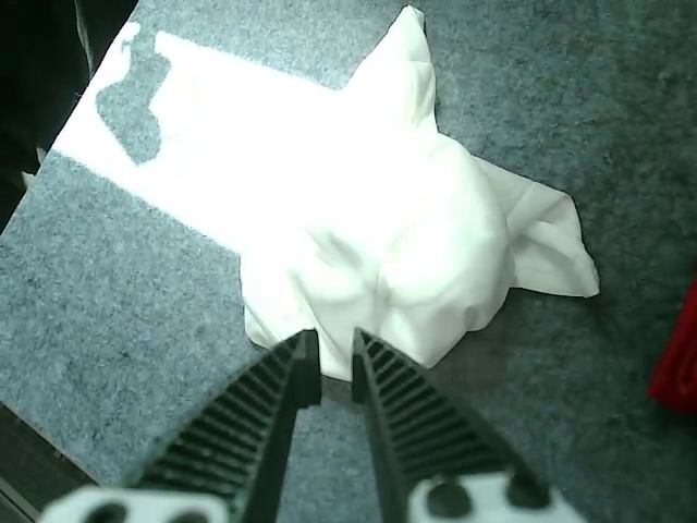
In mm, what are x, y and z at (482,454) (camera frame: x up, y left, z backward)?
(-33, -24, -85)

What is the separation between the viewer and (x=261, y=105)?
358mm

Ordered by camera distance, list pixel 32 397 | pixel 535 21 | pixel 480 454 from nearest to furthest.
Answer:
pixel 480 454 < pixel 535 21 < pixel 32 397

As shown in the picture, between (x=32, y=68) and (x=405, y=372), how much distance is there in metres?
0.67

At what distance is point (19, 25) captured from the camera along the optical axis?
1.715 feet

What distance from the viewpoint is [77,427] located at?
1.114ft

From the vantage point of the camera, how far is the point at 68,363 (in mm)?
353

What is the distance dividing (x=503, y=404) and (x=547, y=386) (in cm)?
2.5

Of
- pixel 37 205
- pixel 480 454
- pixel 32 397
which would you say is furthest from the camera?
pixel 37 205

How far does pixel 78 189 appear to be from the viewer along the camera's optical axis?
0.39 metres

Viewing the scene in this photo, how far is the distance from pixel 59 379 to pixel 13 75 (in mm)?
470

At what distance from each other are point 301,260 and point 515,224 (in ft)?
0.40

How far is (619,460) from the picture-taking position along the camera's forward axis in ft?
0.82

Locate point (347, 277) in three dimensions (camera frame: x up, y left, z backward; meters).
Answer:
(-0.008, -0.001, -0.248)

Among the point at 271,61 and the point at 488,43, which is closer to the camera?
the point at 488,43

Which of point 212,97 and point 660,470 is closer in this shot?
point 660,470

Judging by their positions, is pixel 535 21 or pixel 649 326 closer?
pixel 649 326

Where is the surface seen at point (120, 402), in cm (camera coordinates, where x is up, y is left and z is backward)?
(-9.5, 15.4, -33.5)

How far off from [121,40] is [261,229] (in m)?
0.22

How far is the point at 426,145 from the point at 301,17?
0.18 metres

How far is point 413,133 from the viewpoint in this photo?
0.887ft

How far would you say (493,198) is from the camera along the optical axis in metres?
0.25

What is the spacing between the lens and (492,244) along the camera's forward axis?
0.24 m
